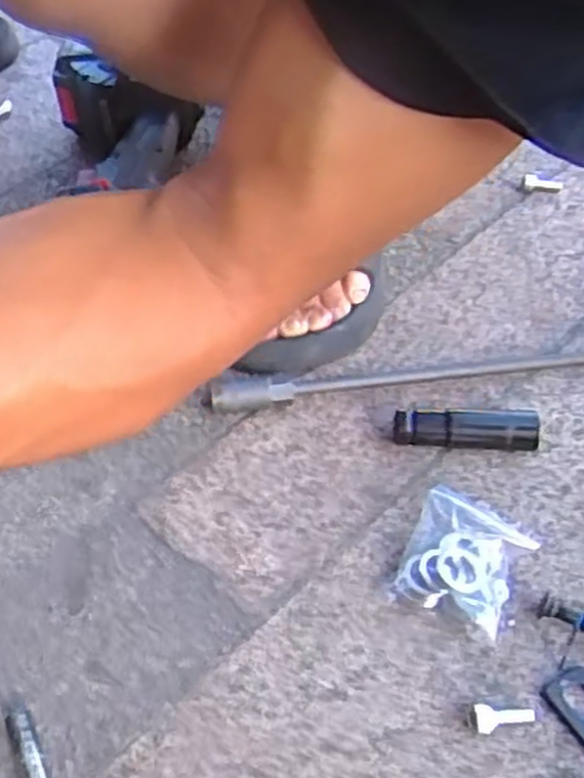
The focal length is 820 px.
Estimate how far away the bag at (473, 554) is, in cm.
42.2
